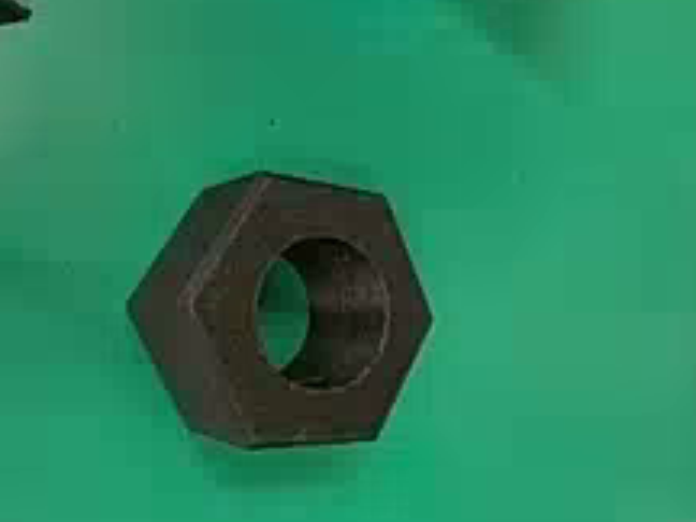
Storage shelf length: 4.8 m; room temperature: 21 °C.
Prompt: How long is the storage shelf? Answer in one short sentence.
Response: The storage shelf is 4.8 m long.

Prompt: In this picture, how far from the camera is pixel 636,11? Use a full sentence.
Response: As far as I can tell, pixel 636,11 is 42.3 cm from the camera.

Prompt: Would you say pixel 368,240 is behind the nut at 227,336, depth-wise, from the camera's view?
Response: yes

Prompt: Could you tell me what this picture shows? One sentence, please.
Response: A dark brown hexagonal nut with a round hole through it sits against a plain green background, with a bit of something dark at the top left corner.

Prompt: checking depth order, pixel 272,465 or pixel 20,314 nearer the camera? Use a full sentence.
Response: Pixel 272,465 and pixel 20,314 differ in depth, and the closer of them is pixel 20,314.

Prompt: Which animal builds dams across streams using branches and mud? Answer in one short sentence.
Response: Beavers build dams from branches and mud.

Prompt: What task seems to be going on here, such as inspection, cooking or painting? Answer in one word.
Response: Inspection

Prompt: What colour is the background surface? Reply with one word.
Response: Green

